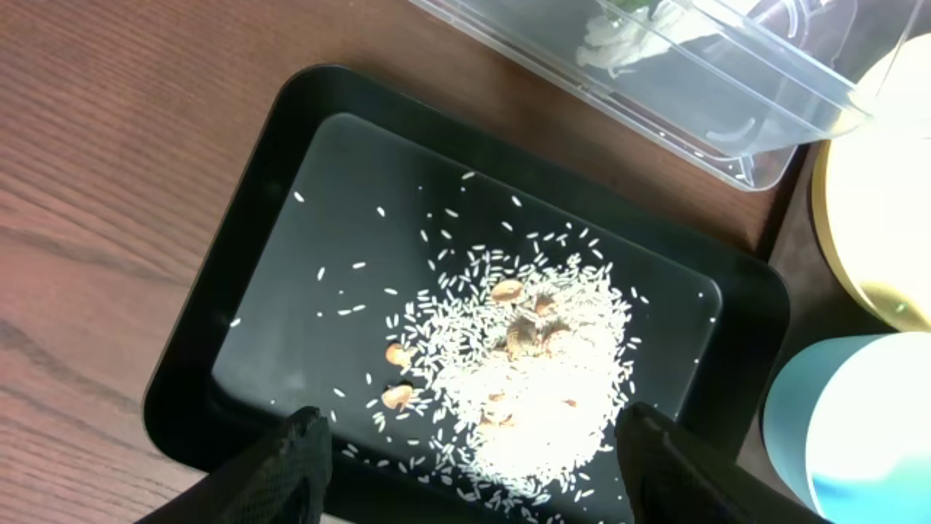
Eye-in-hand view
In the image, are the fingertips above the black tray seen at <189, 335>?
no
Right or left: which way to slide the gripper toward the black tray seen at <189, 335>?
left
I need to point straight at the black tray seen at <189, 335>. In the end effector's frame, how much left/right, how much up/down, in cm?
left 12.9, down 5.4
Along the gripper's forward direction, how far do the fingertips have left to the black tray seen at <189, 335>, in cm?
10.9
